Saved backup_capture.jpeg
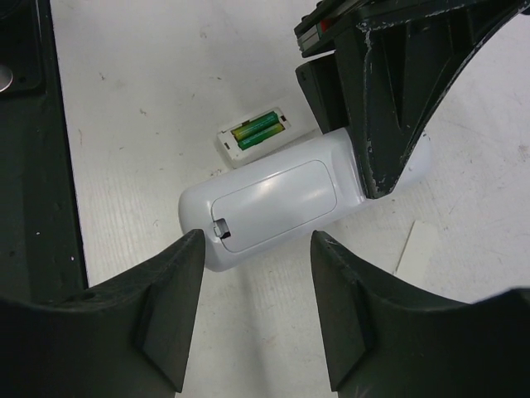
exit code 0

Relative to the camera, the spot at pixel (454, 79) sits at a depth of 15.5 centimeters.
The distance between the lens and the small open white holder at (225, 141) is 28.1 centimeters.
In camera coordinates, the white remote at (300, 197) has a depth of 15.7 centimeters.
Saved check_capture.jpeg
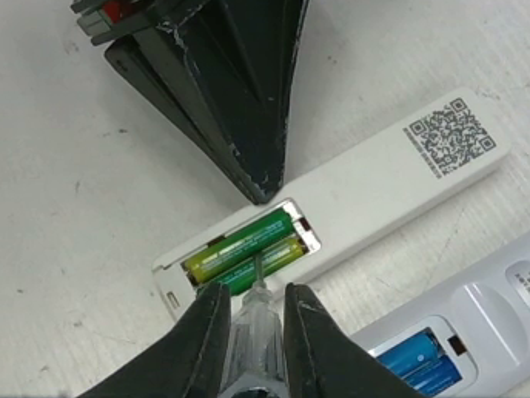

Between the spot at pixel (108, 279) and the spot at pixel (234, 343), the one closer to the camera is the spot at pixel (234, 343).
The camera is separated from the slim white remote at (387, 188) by 23.6 centimeters.
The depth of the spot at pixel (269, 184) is 23.1 centimeters.
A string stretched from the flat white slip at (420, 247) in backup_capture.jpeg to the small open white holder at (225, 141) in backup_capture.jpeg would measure 19.9 centimeters.
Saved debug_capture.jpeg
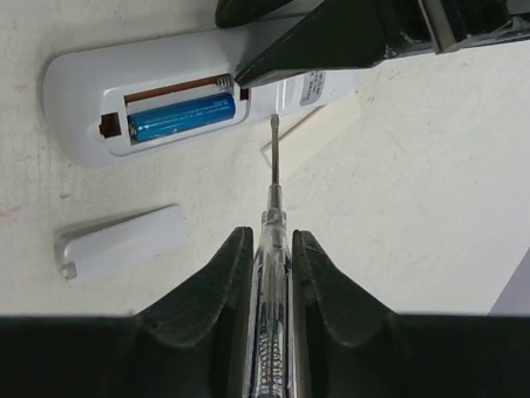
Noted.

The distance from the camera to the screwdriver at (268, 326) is 11.1 centimeters.
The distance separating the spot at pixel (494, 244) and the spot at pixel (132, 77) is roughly 45.9 centimeters.
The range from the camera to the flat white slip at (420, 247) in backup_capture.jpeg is 29.4 centimeters.
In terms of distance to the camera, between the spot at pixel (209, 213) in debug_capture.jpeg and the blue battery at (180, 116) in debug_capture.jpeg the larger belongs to the spot at pixel (209, 213) in debug_capture.jpeg.
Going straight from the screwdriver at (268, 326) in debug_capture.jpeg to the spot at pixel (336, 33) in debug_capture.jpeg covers 8.4 centimeters.
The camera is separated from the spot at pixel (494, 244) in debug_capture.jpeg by 49.9 centimeters.
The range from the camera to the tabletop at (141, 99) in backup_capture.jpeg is 30.1 centimeters.
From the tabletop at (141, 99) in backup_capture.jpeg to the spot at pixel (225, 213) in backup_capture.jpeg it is 20.4 centimeters.
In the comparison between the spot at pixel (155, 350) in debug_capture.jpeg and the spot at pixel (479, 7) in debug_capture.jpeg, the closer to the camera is the spot at pixel (155, 350) in debug_capture.jpeg.
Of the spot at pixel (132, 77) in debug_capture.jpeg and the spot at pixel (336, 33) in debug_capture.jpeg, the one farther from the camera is the spot at pixel (132, 77) in debug_capture.jpeg.
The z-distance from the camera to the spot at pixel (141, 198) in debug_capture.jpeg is 22.0 centimeters.
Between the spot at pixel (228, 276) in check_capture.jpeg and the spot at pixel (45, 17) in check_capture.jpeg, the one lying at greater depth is the spot at pixel (45, 17) in check_capture.jpeg.
